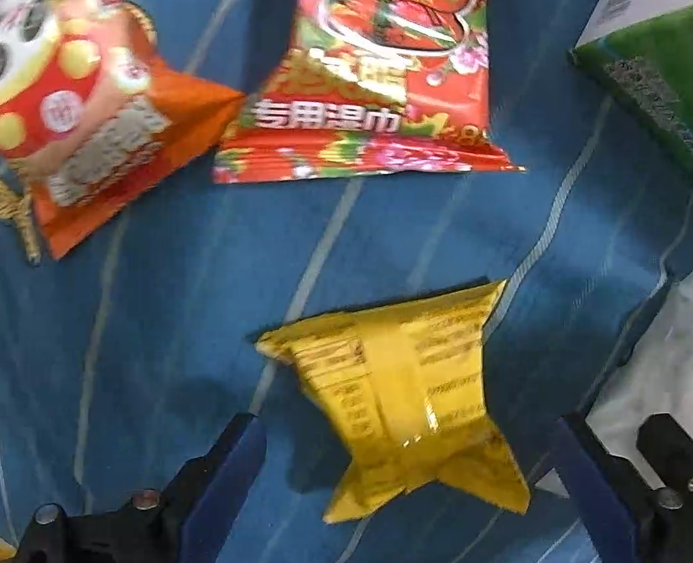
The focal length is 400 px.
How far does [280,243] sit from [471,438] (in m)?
0.092

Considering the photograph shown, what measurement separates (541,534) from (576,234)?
0.549ft

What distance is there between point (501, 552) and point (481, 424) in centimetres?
11.9

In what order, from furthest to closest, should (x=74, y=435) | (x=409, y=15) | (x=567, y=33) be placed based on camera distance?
(x=74, y=435) > (x=567, y=33) > (x=409, y=15)

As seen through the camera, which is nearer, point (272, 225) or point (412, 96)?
point (412, 96)

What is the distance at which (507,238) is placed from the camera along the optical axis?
13.3 centimetres

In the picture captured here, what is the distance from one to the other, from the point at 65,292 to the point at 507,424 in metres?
0.186

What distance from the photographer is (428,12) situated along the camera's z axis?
93 millimetres

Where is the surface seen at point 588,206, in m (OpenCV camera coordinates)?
(0.092, -0.030, 0.132)

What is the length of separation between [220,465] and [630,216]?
172mm

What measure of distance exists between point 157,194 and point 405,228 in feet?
0.273

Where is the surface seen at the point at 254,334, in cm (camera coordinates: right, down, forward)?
(-3.2, 1.8, 13.4)

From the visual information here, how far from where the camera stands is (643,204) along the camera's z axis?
133mm

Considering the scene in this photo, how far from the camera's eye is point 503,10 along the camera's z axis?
113 millimetres

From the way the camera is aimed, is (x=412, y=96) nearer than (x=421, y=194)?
Yes

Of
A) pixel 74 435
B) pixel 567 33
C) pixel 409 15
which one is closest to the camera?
pixel 409 15

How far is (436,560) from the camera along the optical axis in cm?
17.2

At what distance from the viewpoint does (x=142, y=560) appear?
0.178ft

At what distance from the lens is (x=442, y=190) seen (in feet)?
0.417

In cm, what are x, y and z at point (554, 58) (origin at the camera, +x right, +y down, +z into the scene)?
(7.3, -8.6, 11.8)

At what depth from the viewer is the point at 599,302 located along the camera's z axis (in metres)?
0.142

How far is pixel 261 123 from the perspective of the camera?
0.339ft

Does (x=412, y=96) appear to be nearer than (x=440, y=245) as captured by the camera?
Yes
